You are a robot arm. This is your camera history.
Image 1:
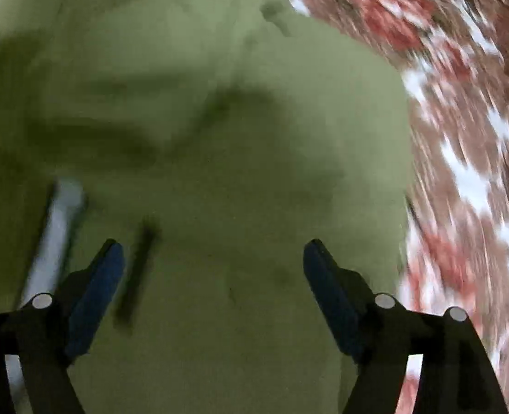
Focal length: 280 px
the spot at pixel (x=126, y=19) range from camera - 9 inches
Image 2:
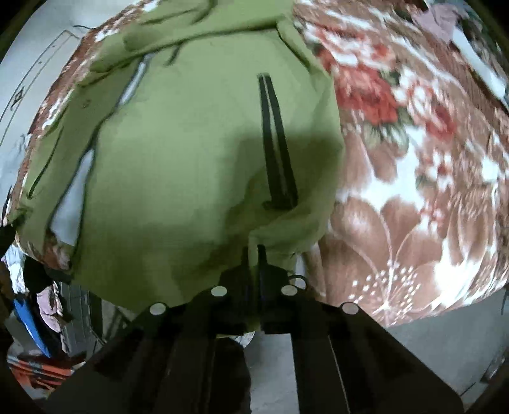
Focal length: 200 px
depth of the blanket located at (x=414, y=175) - 7 inches
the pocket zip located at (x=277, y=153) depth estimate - 7 inches
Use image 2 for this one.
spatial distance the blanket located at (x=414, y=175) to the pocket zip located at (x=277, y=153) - 7 inches
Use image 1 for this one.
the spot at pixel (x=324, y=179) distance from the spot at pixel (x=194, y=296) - 6 inches
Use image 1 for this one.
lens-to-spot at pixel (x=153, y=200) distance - 8 inches
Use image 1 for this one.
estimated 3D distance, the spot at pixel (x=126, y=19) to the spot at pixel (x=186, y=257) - 10 inches
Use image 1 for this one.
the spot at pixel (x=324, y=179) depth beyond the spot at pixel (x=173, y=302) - 2 inches
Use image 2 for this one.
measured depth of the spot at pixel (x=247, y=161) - 7 inches
